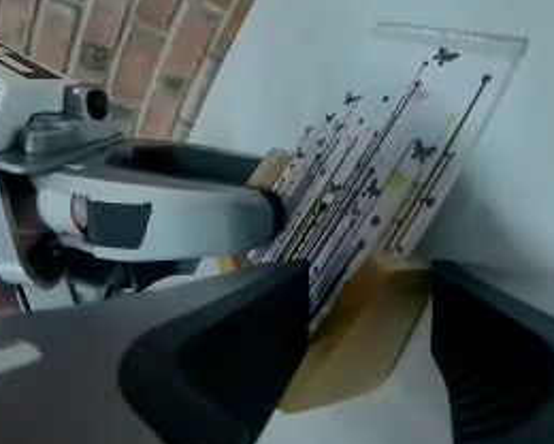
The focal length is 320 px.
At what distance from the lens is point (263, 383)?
91 mm

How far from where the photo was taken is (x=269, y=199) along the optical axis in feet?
0.494

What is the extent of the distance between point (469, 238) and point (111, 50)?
1.577 ft

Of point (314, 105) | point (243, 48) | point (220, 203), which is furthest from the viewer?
point (243, 48)

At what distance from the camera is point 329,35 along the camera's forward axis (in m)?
0.192

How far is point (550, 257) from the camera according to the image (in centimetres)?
7.6

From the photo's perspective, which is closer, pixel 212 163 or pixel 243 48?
pixel 212 163

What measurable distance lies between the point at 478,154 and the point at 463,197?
0.016 meters

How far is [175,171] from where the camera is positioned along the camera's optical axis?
7.97 inches

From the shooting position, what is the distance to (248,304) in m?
0.080

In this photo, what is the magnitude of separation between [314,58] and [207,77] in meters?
0.299

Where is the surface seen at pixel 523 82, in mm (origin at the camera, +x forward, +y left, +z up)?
(78, -81, 42)

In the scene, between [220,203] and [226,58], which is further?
[226,58]

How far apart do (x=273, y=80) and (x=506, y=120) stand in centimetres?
21.5

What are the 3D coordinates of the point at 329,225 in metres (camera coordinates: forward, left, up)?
(0.136, -0.021, -0.002)

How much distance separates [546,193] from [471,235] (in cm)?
3.0

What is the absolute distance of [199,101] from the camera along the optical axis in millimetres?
486

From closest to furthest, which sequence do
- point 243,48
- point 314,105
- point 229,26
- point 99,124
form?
point 99,124
point 314,105
point 243,48
point 229,26

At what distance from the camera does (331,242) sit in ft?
0.436

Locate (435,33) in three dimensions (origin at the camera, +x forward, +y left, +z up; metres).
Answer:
(0.109, -0.066, 0.079)

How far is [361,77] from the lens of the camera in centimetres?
14.8

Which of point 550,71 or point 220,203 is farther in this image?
point 220,203
